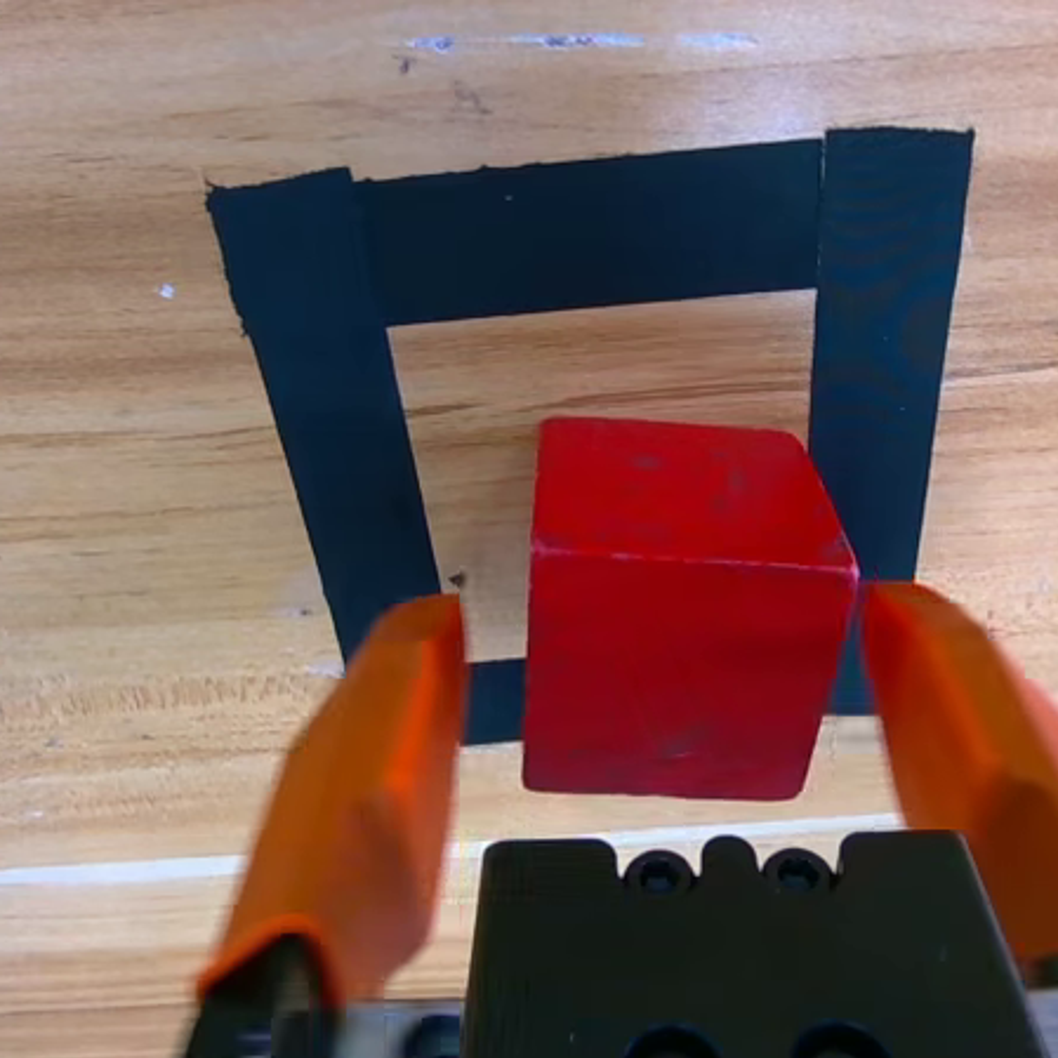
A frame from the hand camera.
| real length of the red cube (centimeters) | 5.4 |
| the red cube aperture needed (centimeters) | 3.8 |
